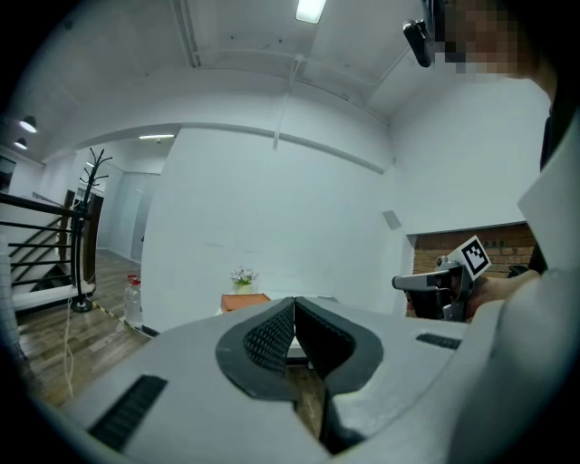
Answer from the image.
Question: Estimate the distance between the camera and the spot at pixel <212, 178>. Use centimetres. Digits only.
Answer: 106.2

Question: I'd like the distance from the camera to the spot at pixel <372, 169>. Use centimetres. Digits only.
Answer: 136.9

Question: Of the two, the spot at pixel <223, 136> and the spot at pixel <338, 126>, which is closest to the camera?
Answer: spot at pixel <223, 136>

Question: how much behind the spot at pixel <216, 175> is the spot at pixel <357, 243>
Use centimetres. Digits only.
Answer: 17.6

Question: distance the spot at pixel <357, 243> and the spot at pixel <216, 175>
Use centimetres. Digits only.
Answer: 144.7

